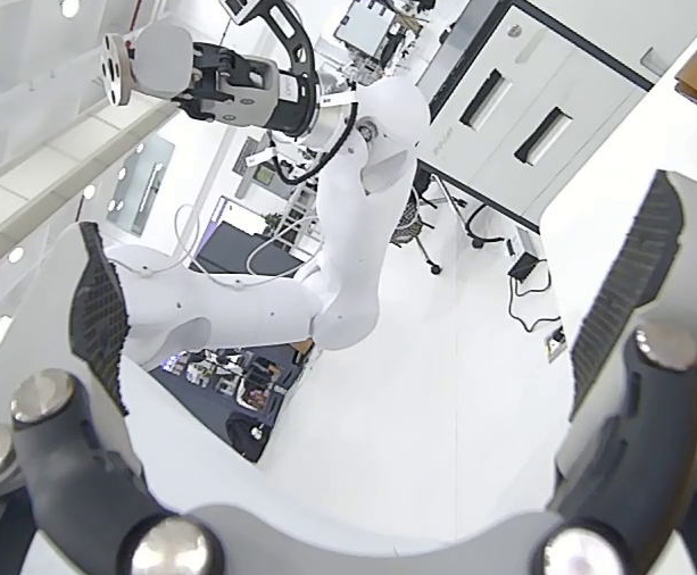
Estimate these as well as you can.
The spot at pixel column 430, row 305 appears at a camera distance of 3.191 meters.
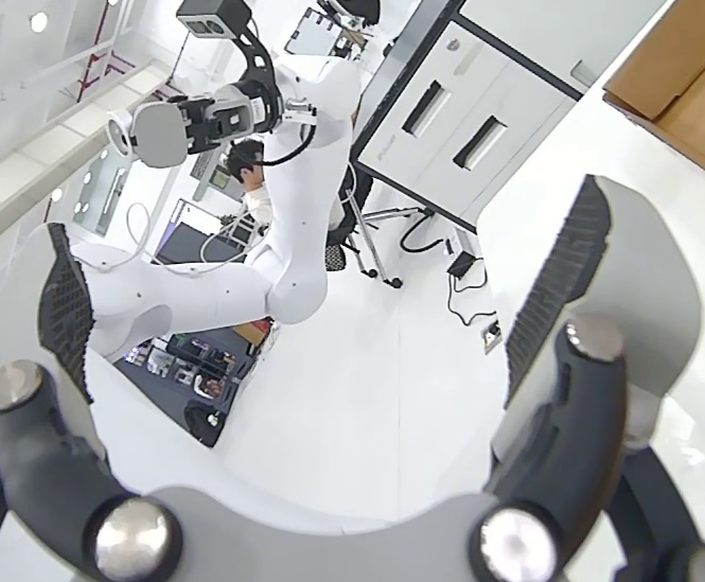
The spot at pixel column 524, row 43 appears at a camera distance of 0.865 meters.
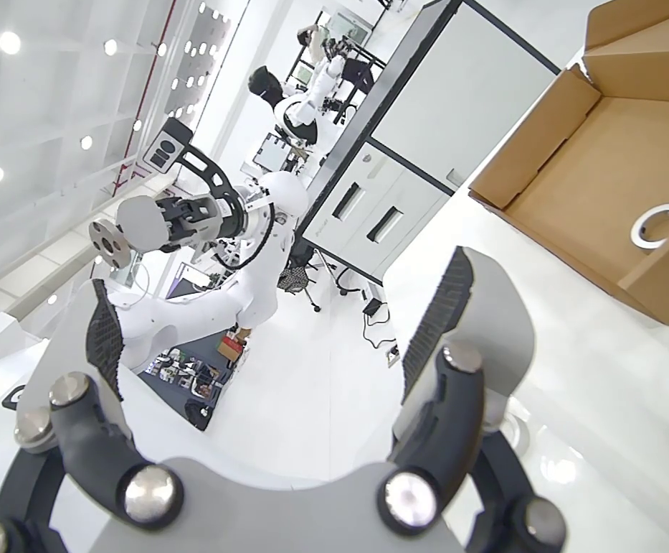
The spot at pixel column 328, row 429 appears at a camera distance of 2.146 meters.
